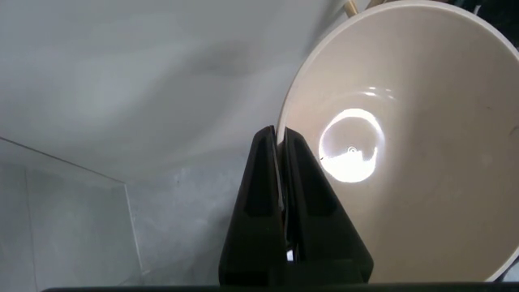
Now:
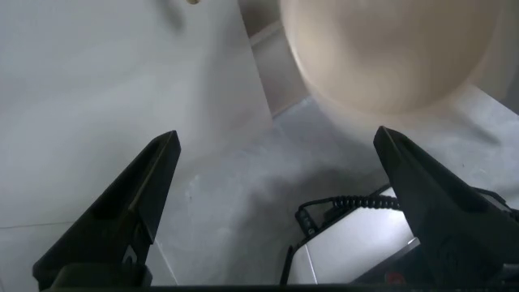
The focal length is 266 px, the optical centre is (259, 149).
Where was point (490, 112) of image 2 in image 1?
hidden
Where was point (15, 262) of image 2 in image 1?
[38, 192]
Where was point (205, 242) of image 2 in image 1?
[180, 227]
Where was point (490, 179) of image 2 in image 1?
hidden
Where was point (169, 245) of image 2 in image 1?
[144, 220]
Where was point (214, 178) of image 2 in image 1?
[206, 171]
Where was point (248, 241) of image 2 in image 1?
[221, 237]
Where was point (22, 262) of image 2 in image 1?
[42, 194]
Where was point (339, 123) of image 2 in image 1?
hidden
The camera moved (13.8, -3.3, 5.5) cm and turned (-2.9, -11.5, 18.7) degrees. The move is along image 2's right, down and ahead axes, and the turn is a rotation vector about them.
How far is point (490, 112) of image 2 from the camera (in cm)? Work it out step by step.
In image 1: hidden, so can't triangulate
Estimated depth: about 63.4 cm
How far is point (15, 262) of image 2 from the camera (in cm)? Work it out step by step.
In image 1: (38, 192)
Lens distortion: small
Without the rotation = (38, 192) rotated by (2.9, 11.5, -18.7) degrees = (136, 226)
Disparity in x = 136 - 15 = 121 px
Pixels from centre = 136 - 259 = -123 px
Depth = (focal length * move right - pixels from centre * move ahead) / disparity = (266 * 13.8 - (-123) * 5.5) / 121 = (3670.8 - (-676.5)) / 121 = 4347.3 / 121 = 35.9 cm
